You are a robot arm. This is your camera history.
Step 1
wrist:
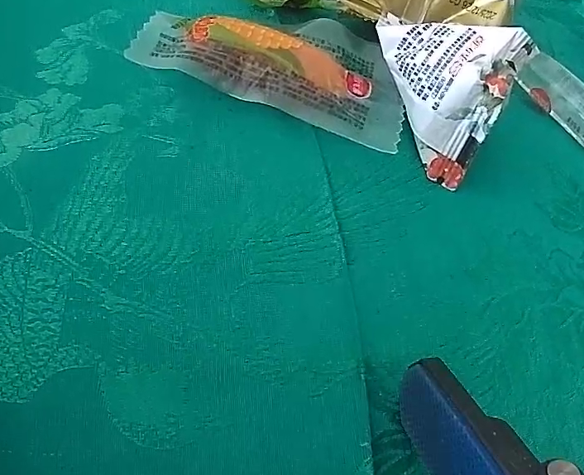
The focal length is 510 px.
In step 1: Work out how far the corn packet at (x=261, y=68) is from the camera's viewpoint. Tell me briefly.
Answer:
16.5 centimeters, roughly.
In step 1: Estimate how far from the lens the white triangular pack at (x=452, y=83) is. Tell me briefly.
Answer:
14.8 centimeters from the camera.
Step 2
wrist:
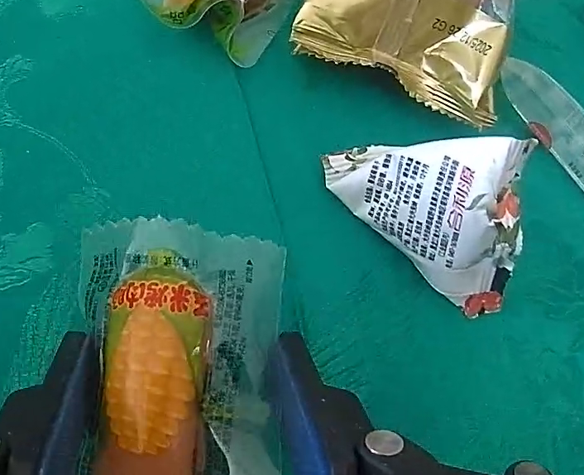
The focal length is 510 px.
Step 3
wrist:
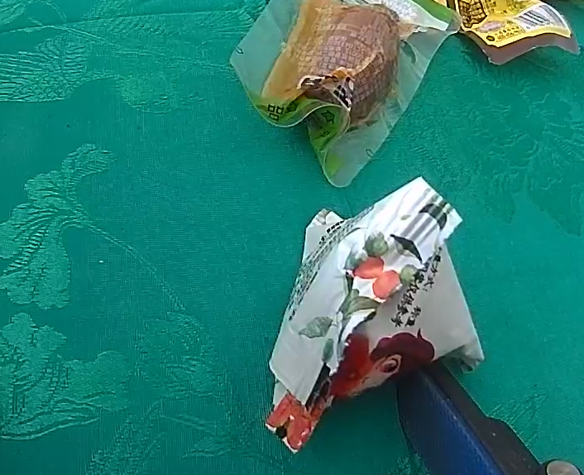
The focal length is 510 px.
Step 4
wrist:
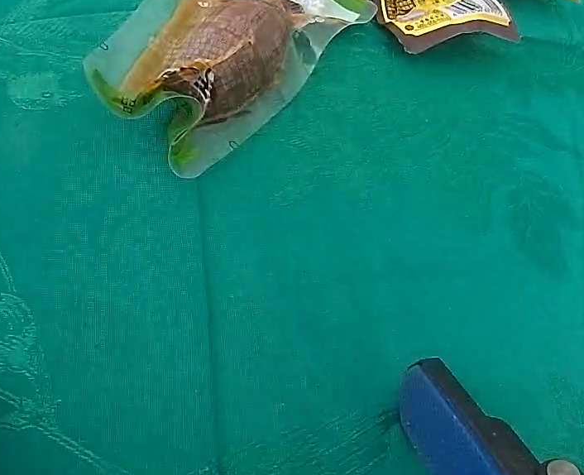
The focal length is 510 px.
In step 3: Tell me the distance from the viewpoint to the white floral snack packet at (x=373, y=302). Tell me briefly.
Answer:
It's 9.0 centimeters away.
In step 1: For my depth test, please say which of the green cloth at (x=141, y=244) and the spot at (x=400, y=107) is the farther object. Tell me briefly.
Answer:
I think the spot at (x=400, y=107).
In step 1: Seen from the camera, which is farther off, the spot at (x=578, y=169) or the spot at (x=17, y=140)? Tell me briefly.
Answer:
The spot at (x=578, y=169) lies farther out.
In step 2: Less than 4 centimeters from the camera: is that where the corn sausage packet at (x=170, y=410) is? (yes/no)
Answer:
no
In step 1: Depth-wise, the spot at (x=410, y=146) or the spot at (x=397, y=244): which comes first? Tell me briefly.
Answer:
The spot at (x=397, y=244) is nearer the lens.
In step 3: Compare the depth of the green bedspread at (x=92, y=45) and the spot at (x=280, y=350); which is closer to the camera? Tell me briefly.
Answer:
Should be the spot at (x=280, y=350).
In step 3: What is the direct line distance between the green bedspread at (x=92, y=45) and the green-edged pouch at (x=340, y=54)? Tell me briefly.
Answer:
Around 9.6 centimeters.
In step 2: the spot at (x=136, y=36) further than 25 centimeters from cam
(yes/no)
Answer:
no
